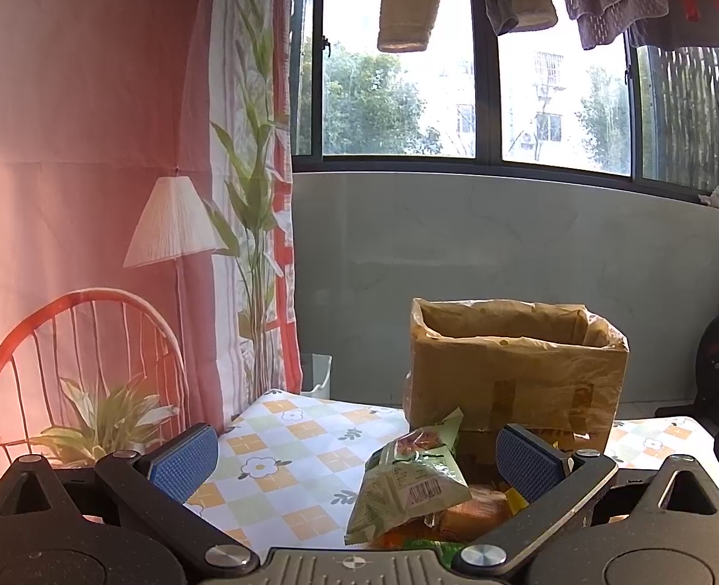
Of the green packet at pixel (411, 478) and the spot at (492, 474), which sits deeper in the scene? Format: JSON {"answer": "spot at (492, 474)"}
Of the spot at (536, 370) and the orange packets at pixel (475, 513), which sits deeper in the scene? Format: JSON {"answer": "spot at (536, 370)"}
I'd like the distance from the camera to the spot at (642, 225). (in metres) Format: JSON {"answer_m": 1.585}
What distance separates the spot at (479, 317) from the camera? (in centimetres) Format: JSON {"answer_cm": 69.3}
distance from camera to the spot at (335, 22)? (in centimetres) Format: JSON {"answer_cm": 164.7}
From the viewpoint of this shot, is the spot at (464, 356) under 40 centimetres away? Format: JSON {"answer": false}
